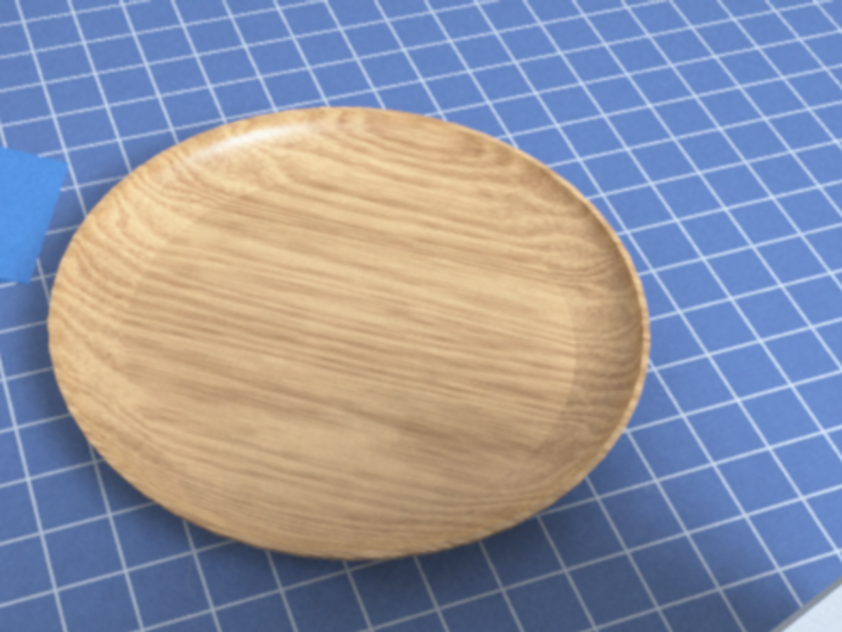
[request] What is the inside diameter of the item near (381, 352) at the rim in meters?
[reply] 0.132
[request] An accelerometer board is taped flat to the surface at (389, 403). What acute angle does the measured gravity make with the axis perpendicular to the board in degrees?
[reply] 0
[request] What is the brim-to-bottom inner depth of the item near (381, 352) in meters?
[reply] 0.010
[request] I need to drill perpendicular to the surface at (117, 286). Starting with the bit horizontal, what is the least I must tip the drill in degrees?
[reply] 66
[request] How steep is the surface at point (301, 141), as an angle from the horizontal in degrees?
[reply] 33
